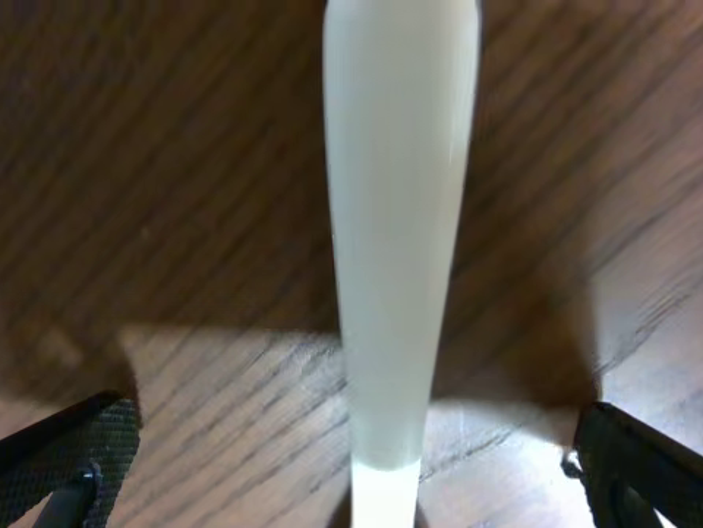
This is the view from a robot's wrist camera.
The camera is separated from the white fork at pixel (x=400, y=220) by 79 millimeters.
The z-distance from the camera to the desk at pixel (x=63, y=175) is 83 millimeters.
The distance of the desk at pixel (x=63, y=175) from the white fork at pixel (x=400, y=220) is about 59 millimeters.
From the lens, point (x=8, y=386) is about 99 millimeters away.
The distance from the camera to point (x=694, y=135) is 76 millimeters.
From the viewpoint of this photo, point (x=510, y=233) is 83 millimeters away.
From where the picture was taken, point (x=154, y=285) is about 89 millimeters away.
